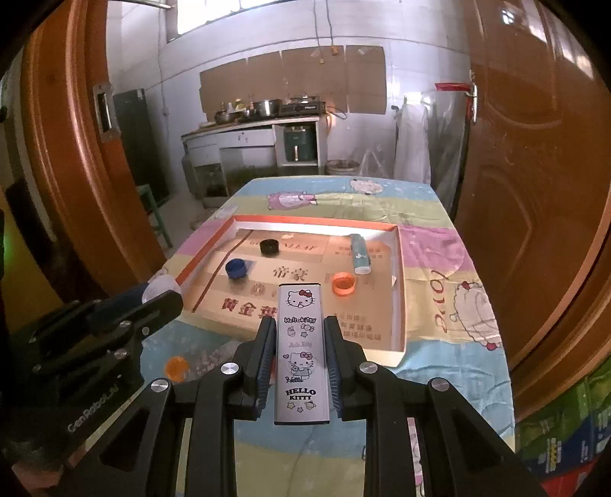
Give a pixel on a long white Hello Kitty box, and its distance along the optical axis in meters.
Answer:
(301, 351), 0.105 meters

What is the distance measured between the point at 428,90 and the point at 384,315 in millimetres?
2149

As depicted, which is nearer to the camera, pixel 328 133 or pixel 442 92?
pixel 442 92

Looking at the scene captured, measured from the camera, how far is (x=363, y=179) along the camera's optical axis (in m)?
0.615

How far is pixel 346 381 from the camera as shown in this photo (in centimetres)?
7.2

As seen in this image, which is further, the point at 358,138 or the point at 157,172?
the point at 157,172

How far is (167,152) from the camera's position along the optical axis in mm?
2315

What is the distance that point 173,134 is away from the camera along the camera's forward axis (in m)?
2.159

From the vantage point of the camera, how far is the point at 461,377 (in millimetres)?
184

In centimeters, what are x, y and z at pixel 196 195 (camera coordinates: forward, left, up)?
(227.4, 111.8, 70.1)

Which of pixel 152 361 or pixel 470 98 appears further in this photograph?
pixel 470 98

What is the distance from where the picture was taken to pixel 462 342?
0.216m

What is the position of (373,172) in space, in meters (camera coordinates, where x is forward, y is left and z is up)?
(1.261, -0.421, 0.516)

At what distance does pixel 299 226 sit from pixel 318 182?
263 millimetres

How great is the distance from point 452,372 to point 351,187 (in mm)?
483

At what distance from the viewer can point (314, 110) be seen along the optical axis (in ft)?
4.500

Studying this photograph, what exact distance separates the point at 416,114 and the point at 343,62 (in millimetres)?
979

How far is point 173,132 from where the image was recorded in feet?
7.039
